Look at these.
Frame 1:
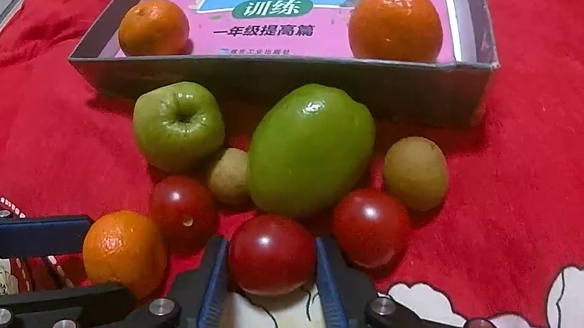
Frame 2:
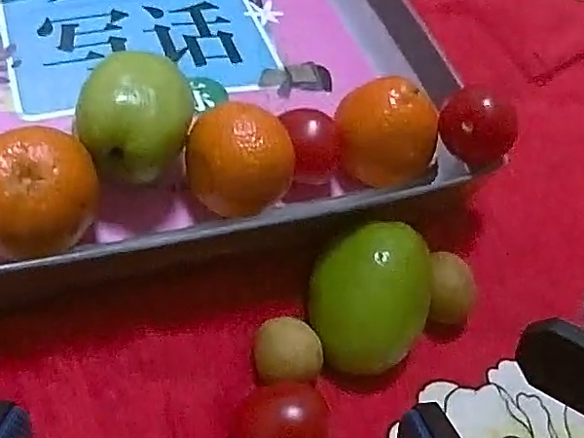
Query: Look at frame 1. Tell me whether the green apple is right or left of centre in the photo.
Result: left
